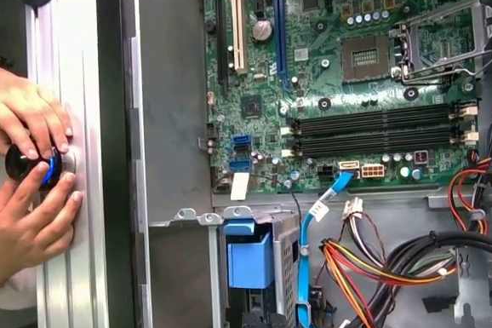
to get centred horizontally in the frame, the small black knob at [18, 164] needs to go right.
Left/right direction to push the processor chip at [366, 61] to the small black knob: left.
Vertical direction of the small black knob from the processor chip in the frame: down
